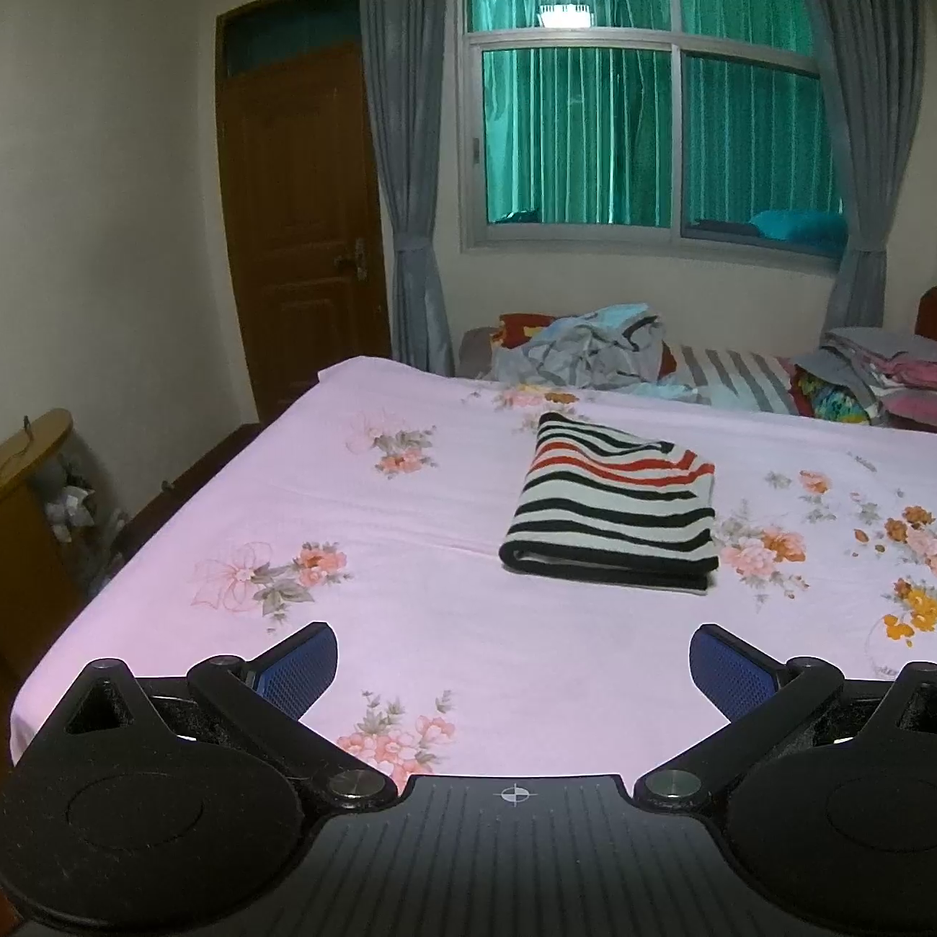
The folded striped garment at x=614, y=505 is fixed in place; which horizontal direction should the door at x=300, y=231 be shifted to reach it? right
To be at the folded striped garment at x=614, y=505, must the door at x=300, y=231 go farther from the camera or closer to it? closer
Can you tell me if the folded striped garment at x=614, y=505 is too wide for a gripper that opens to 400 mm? No
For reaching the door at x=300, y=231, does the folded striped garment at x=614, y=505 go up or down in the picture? up
